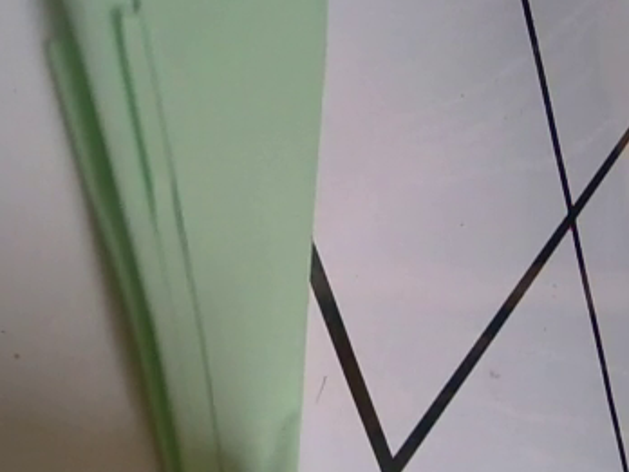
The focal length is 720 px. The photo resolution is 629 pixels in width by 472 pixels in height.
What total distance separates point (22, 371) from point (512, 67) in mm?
133

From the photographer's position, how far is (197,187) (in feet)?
0.303

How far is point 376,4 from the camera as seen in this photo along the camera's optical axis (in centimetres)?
12.7

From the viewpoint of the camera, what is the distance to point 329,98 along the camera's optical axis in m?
0.116

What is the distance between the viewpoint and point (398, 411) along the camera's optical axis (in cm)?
12.8

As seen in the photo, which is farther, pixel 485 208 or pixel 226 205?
pixel 485 208

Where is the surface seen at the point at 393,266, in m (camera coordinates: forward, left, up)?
(0.128, -0.014, -0.006)

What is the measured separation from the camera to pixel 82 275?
3.13 inches

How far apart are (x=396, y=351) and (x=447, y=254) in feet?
0.083

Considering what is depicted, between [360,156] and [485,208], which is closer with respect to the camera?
[360,156]

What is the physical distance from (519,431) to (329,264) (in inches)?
3.17

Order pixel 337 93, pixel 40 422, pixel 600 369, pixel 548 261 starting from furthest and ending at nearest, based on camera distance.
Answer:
pixel 600 369 → pixel 548 261 → pixel 337 93 → pixel 40 422

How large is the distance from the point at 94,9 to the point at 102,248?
2.7cm

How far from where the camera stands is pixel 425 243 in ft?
0.450

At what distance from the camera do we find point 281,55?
0.348 feet

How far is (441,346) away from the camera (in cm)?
14.1

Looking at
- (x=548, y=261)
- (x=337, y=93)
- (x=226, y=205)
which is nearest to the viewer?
(x=226, y=205)

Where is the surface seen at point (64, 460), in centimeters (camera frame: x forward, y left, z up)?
(7.7, 2.8, -2.5)

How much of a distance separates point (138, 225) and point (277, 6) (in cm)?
4.1

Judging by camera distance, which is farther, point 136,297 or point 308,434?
point 308,434

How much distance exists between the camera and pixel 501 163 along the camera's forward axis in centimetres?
16.3

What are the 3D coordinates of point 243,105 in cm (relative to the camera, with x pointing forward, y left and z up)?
(9.9, 1.0, 1.8)

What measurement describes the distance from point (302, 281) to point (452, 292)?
1.87 inches
